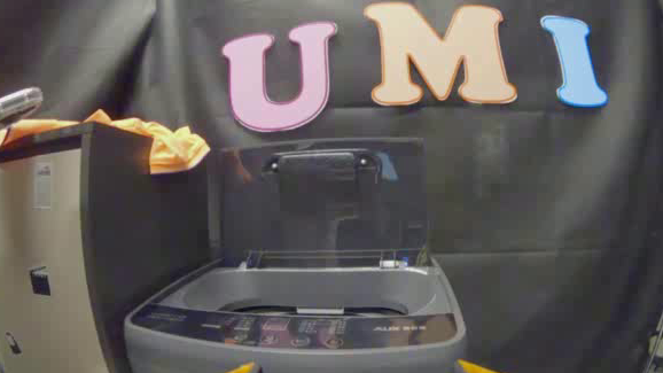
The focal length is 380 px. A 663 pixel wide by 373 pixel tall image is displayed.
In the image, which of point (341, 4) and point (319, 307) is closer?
point (319, 307)

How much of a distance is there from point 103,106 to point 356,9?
666 millimetres

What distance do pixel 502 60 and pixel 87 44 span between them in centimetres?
98.5

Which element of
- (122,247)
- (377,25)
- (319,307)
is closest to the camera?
(122,247)

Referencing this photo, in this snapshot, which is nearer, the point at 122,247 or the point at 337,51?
the point at 122,247

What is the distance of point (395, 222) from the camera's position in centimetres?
65.7

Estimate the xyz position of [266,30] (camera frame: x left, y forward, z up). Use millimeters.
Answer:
(155, 798, 416)

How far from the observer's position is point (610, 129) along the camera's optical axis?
0.67 metres

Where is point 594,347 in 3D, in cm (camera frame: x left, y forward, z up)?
(-62.6, 65.9, -43.1)

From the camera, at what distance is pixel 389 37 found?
758 millimetres

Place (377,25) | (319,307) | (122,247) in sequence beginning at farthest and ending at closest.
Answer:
(377,25) > (319,307) > (122,247)

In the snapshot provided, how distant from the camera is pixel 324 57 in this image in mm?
772

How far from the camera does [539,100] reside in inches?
27.73

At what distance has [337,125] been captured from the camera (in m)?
0.77

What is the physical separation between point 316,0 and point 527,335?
3.275 ft

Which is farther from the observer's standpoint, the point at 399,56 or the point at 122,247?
the point at 399,56

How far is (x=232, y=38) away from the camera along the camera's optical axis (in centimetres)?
81.1

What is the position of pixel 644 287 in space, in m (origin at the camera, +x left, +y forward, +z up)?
(-0.750, 0.645, -0.263)

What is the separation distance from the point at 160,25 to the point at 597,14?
1.11 m

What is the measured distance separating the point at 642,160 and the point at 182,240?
962 millimetres

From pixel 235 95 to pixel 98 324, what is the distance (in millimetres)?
622

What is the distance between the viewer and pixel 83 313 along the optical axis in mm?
328

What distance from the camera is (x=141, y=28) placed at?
2.790 feet
